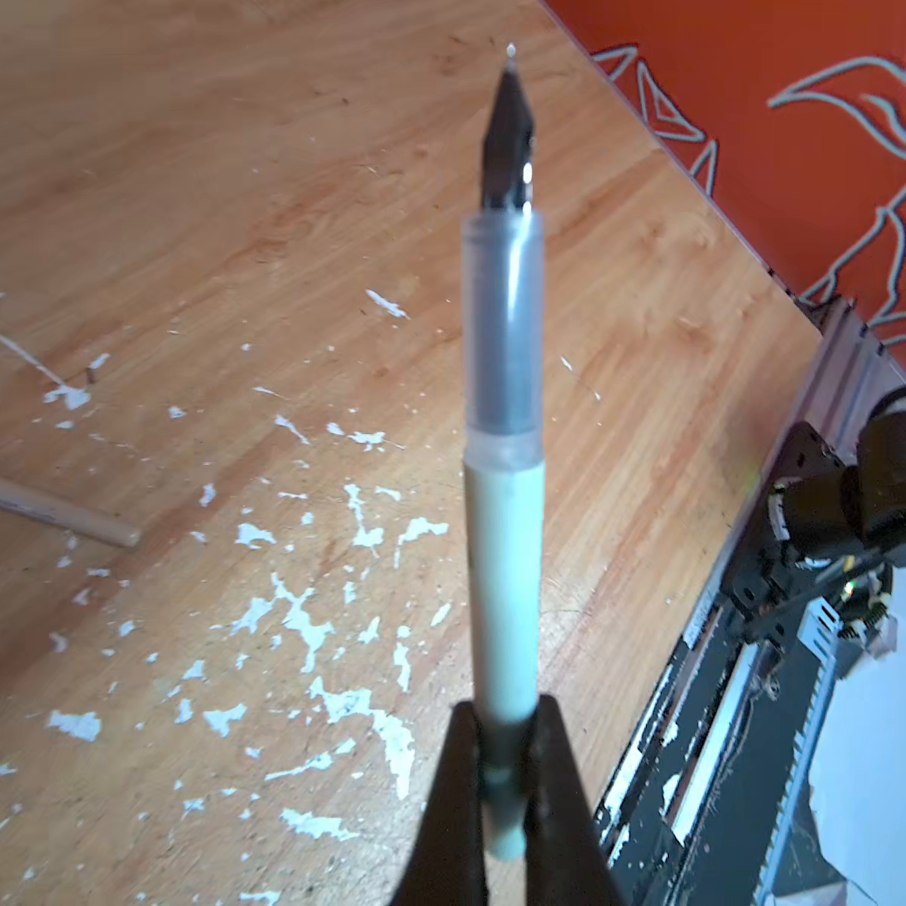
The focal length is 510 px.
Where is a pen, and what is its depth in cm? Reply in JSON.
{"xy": [501, 231], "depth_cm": 6.0}
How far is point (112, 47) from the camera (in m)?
0.32
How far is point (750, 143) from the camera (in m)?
0.57
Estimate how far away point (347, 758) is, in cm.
25.1
